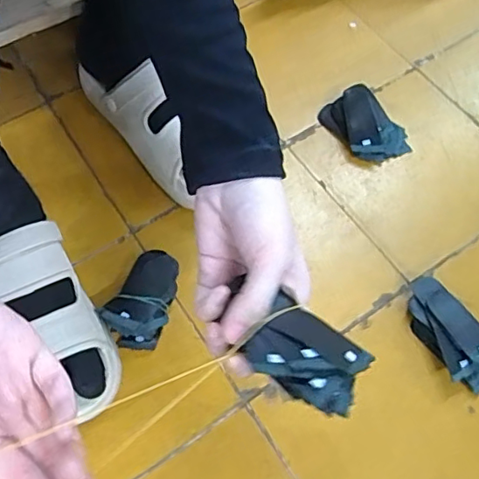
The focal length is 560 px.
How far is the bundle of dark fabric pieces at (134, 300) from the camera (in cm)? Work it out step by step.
Edge pixels: (177, 260), (116, 343)
Actual span ≈ 9.8 cm
Span in the image = √((177 − 116)² + (343 − 260)²) = 103 px
Depth = focal length × actual span / span in the image = 560 × 9.8 / 103 = 53.3 cm
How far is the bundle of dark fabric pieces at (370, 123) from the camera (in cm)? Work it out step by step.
Edge pixels: (344, 90), (400, 157)
Actual span ≈ 9.7 cm
Span in the image = √((400 − 344)² + (157 − 90)²) = 87 px
Depth = focal length × actual span / span in the image = 560 × 9.7 / 87 = 62.4 cm
